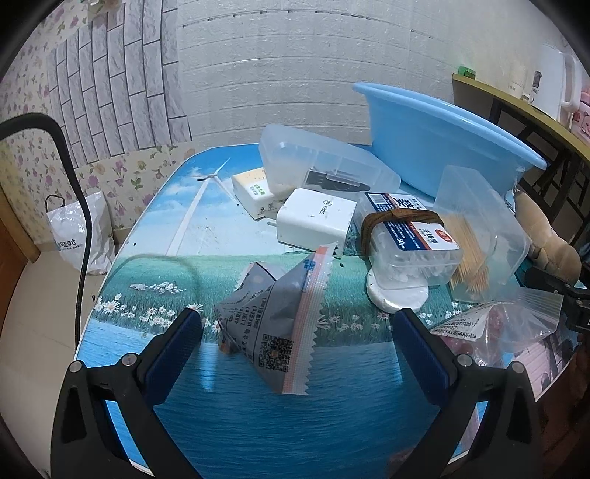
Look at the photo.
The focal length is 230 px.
Which direction should the white disc be nudged, left or right, to bring it sideways toward the white adapter in the picture? left
Suppose a person claims the white adapter is closer to the lens than the crumpled grey sachet near (x=275, y=324). Is that person right or wrong? wrong
To make the crumpled grey sachet near (x=275, y=324)'s bounding box enclose the white disc as well, do you extend it on the right or left side? right
Adding atmospheric haze in post, where far objects fade toward gray, which of the crumpled grey sachet near (x=275, y=324) or the white adapter would keep more of its original color? the crumpled grey sachet
Which way must the camera pan, left or right, for the basin near (x=435, y=136) to arrive at the middle of the frame? right
